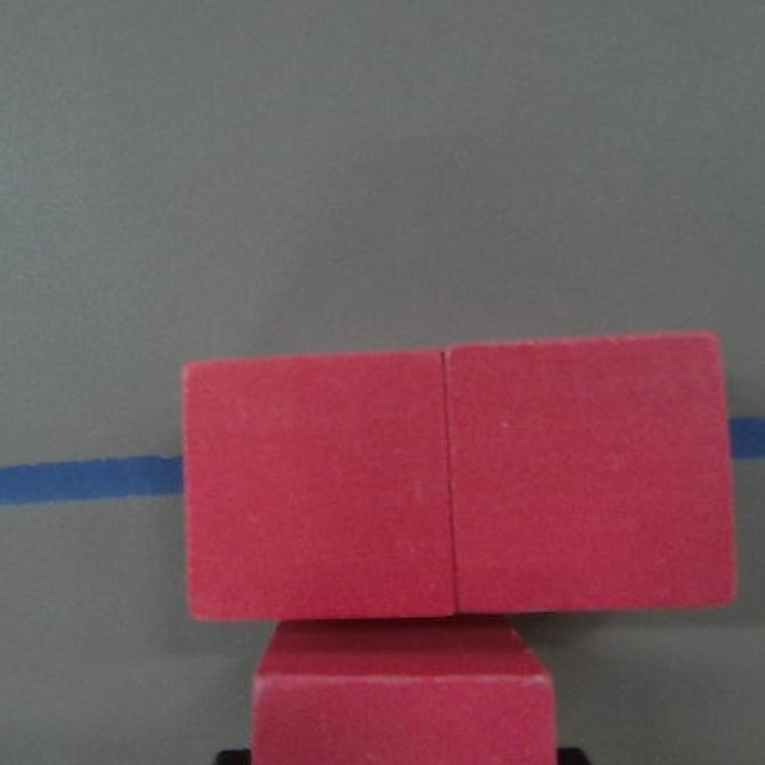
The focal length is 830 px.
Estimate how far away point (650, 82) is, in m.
0.205
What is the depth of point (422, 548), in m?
0.156
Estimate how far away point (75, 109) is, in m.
0.214
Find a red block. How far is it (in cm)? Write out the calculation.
Position in the image: (402, 692)
Edges: (255, 691), (552, 691)
Apparent size = 552 - 255 = 297 px
Actual size ≈ 5.0 cm
Depth = focal length × actual size / apparent size = 830 × 5.0 / 297 = 14.0 cm
